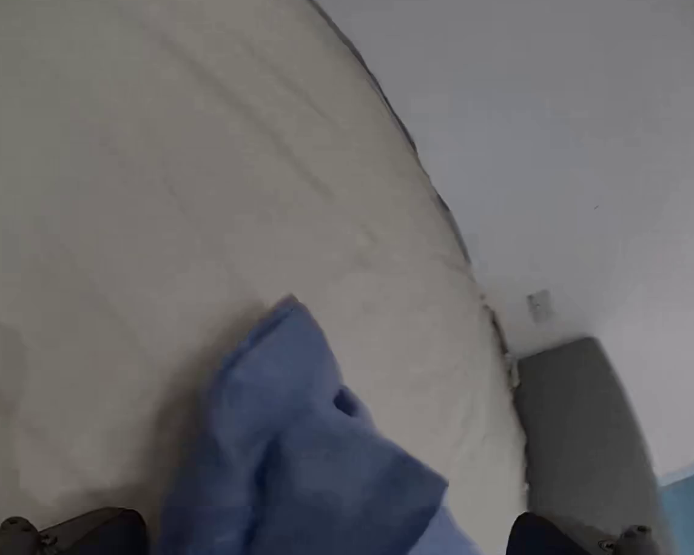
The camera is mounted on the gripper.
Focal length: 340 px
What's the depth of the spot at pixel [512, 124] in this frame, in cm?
approximately 118.9 centimetres
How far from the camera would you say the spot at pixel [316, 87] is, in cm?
approximately 41.8 centimetres
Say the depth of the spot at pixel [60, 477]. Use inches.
approximately 2.3 inches
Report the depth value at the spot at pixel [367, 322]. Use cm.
approximately 26.2 centimetres
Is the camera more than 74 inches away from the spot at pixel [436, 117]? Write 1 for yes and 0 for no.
0
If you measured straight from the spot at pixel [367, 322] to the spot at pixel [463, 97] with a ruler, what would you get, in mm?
approximately 1261 millimetres
